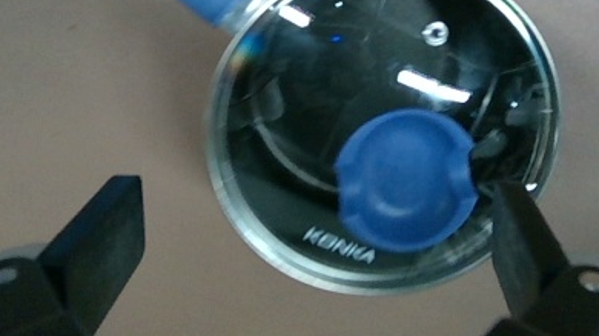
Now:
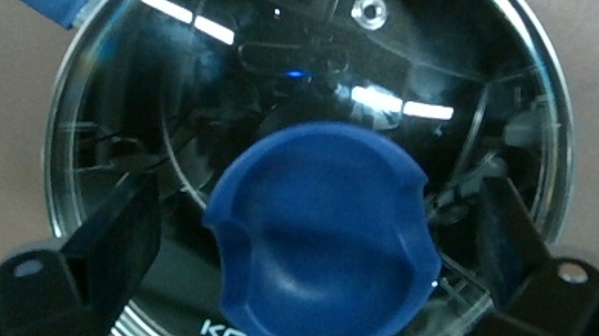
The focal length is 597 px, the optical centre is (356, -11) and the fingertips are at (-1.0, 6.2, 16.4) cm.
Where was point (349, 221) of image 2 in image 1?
[422, 169]
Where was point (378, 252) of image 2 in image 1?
[438, 190]
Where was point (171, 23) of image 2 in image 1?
[300, 33]
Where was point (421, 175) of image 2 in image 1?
[469, 142]
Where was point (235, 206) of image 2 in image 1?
[356, 157]
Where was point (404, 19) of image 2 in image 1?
[454, 36]
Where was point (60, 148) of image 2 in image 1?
[221, 111]
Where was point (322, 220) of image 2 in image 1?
[406, 168]
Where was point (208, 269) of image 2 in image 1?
[294, 197]
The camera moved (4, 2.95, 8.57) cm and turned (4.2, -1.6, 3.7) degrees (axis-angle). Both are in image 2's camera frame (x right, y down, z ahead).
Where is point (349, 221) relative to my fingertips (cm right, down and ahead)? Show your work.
In image 1: (422, 169)
Lens distortion: small
With the camera's turn undone = (422, 169) rotated by (-4.2, 1.6, -3.7) degrees = (454, 213)
Shift in x = 454 − 349 = 105 px
Pixels from centre = 454 − 356 = 98 px
Depth = (focal length × move right − pixels from centre × move ahead) / shift = (597 × 4 − 98 × 8.57) / 105 = (2388 − 839.86) / 105 = 1548.14 / 105 = 14.7 cm
Right of the camera = (x − centre x) × depth / focal length = (349 − 356) × 14.7 / 597 = -0.2 cm
Down from the camera = (y − centre y) × depth / focal length = (221 − (-11)) × 14.7 / 597 = 5.7 cm
From the fingertips = (right, down, depth) − fingertips = (-0.2, 5.7, 14.7) − (-1.0, 6.2, 16.4) = (0.8, -0.5, -1.7) cm
Between the fingers? yes
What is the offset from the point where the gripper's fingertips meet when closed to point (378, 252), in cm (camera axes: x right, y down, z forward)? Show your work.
In image 1: (438, 190)
Lens distortion: small
With the camera's turn undone = (438, 190) rotated by (-4.2, 1.6, -3.7) degrees = (472, 235)
Shift in x = 472 − 378 = 94 px
Pixels from centre = 472 − 356 = 116 px
Depth = (focal length × move right − pixels from centre × move ahead) / shift = (597 × 4 − 116 × 8.57) / 94 = (2388 − 994.12) / 94 = 1393.88 / 94 = 14.8 cm
Right of the camera = (x − centre x) × depth / focal length = (378 − 356) × 14.8 / 597 = 0.5 cm
Down from the camera = (y − centre y) × depth / focal length = (252 − (-11)) × 14.8 / 597 = 6.5 cm
From the fingertips = (right, down, depth) − fingertips = (0.5, 6.5, 14.8) − (-1.0, 6.2, 16.4) = (1.5, 0.3, -1.6) cm
Between the fingers? yes
